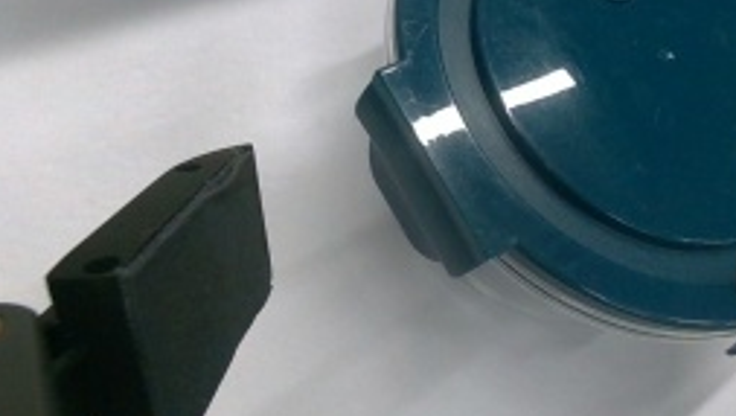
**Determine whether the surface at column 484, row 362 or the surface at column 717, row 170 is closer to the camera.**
the surface at column 717, row 170

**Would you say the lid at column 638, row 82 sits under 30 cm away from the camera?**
yes

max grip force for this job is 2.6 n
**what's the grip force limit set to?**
2.6 n

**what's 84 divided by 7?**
12

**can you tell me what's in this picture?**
a black gripper finger is next to a clear container with a round dark blue lid, on a white surface.

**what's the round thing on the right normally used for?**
storing food or other items

